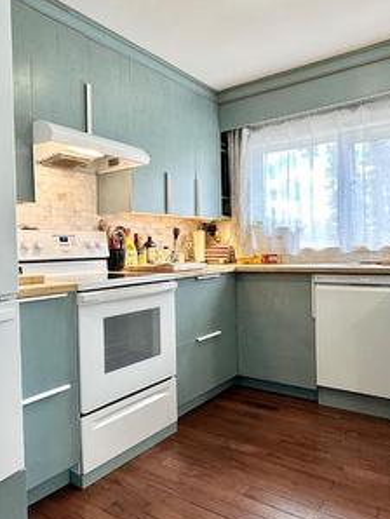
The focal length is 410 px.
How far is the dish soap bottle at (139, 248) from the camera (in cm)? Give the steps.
Edges: (137, 232), (142, 265)
Actual size ≈ 23.9 cm
Size in pixels = √((142 - 137)² + (265 - 232)²) = 33 px
Distance from the camera = focal length · actual size / size in pixels = 410 · 23.9 / 33 = 296.9 cm
